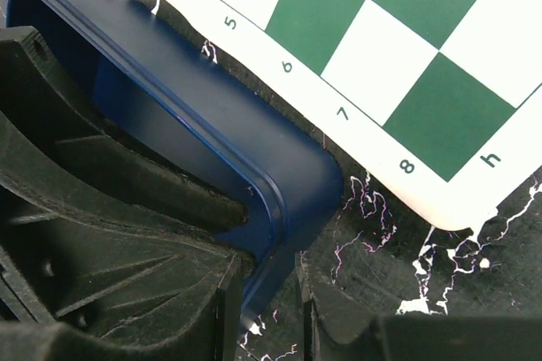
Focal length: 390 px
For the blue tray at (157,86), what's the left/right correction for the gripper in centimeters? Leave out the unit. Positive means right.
-4.5
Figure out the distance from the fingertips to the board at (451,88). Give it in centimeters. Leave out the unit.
9.9
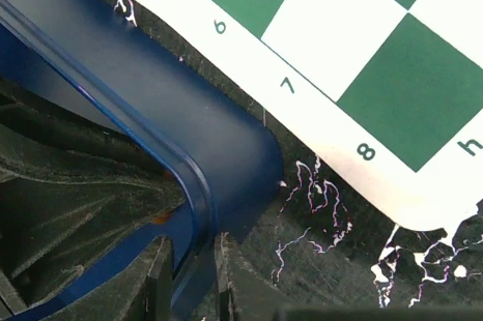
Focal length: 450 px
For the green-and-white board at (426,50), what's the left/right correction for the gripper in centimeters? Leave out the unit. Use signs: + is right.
7.5
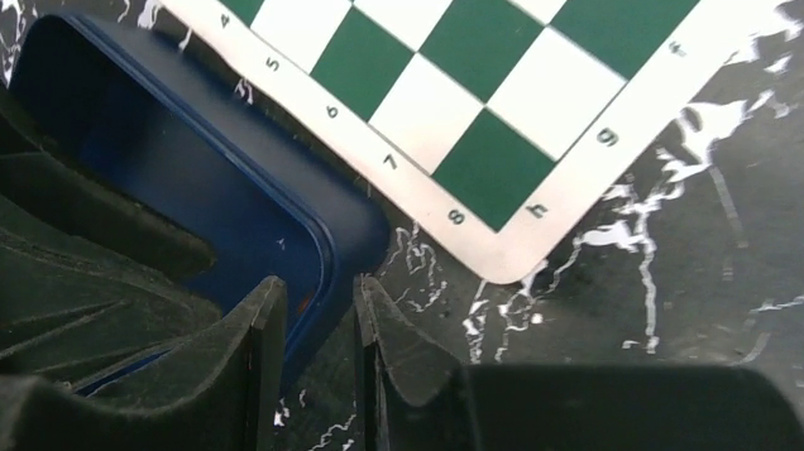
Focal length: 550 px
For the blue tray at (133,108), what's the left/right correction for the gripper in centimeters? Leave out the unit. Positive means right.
-10.6
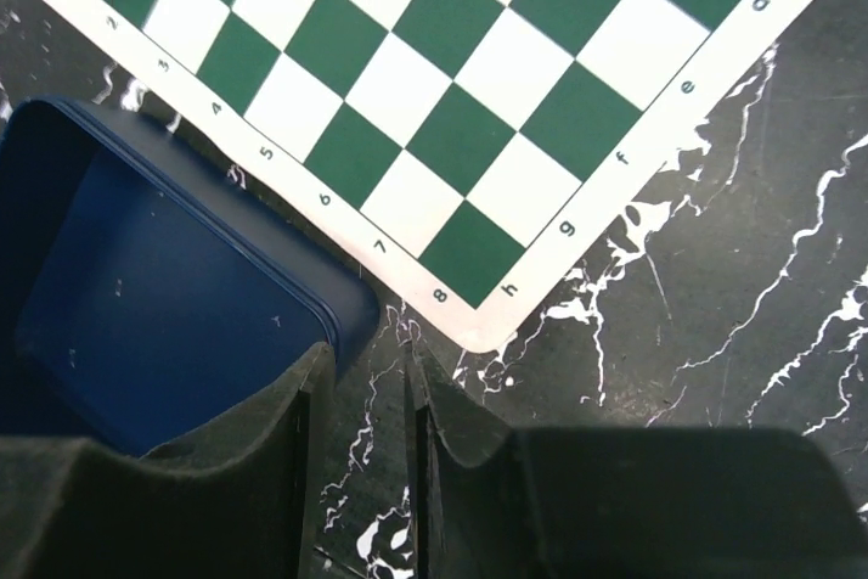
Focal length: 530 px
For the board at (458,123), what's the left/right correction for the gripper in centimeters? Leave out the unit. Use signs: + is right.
3.9
